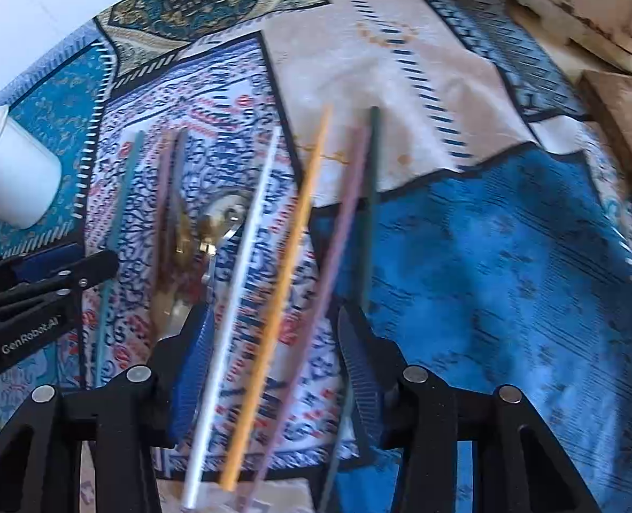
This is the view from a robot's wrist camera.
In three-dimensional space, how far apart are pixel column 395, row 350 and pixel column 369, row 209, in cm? 10cm
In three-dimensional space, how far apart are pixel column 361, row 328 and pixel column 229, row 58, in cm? 26cm
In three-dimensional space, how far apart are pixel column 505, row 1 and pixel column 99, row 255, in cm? 42cm
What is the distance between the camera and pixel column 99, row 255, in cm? 17cm
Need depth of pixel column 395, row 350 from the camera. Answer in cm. 9cm
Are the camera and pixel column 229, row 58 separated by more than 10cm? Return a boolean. true
